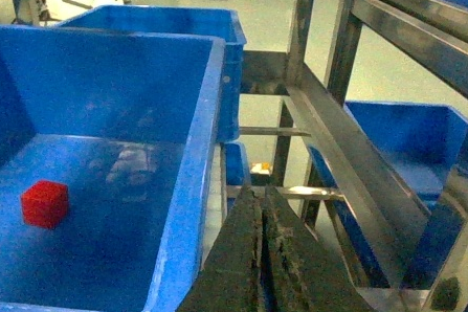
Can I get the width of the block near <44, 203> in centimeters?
4.9 centimeters
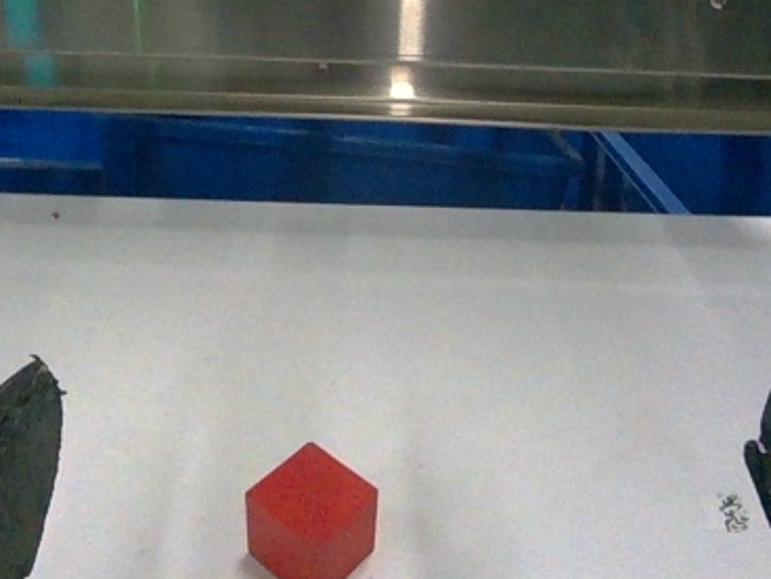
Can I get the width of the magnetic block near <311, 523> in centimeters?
4.7 centimeters
